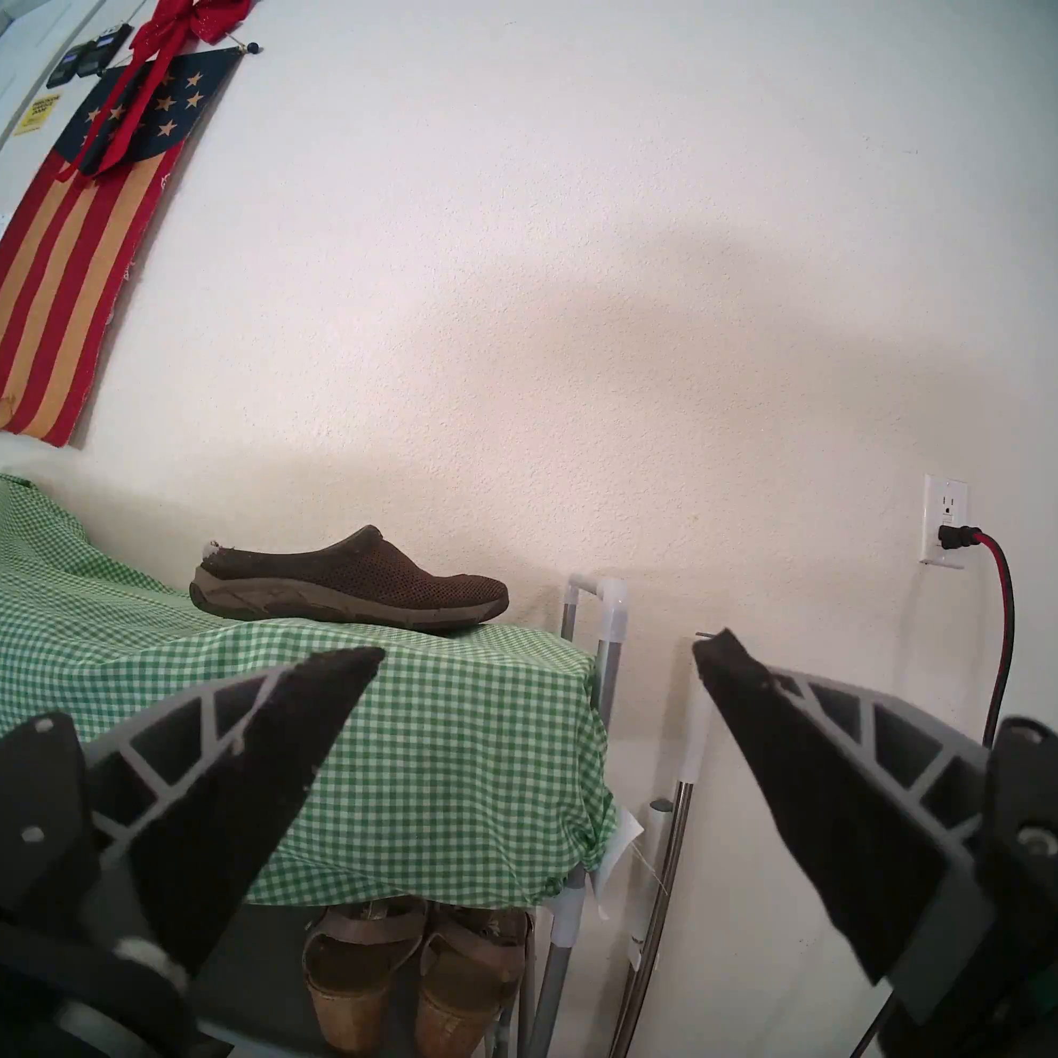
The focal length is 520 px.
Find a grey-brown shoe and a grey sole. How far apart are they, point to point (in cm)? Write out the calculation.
Grey-brown shoe: at (359, 578), depth ≈ 40.1 cm
Grey sole: at (255, 596), depth ≈ 36.6 cm
Offset in the image plane ≈ 6.8 cm
Depth offset = 40.1 - 36.6 = 3.5 cm
Distance = sqrt(offset in the image plane^2 + depth offset^2) = sqrt(6.8^2 + 3.5^2) = 7.6 cm
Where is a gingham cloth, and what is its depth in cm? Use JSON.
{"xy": [458, 787], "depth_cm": 24.9}
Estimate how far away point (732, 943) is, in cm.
53.9
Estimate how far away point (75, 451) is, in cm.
61.2
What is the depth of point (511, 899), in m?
0.24
